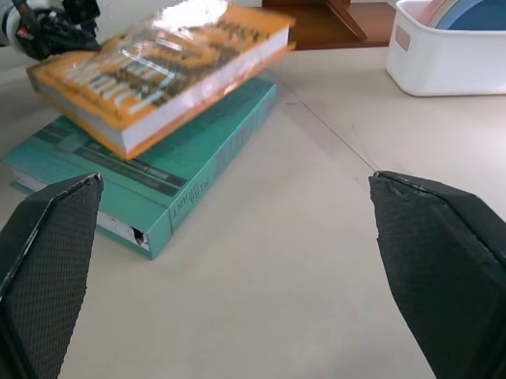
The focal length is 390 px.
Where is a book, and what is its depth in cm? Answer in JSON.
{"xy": [159, 74], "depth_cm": 35.1}
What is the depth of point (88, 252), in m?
0.09
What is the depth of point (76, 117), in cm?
34.9
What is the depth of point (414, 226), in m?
0.08
